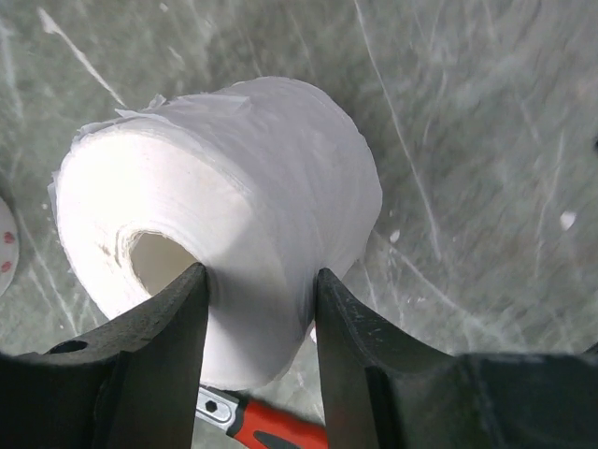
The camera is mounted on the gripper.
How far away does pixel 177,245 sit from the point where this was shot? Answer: I'd estimate 15.1 cm.
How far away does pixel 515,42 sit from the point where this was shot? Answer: I'd estimate 25.7 cm.
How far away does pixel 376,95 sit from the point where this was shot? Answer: I'd estimate 26.9 cm.
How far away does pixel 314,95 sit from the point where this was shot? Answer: I'd estimate 18.7 cm.
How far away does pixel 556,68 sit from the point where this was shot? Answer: I'd estimate 25.5 cm.
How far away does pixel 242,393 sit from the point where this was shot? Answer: I'd estimate 29.5 cm.
